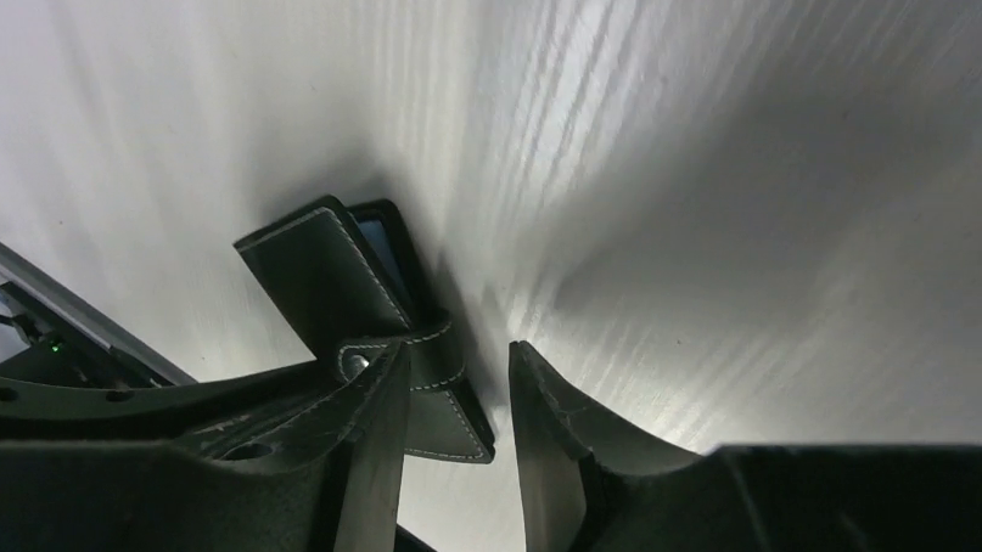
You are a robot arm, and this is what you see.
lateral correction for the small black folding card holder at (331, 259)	40 millimeters left
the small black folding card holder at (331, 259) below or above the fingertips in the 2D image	above
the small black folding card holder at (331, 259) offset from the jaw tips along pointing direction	31 millimeters
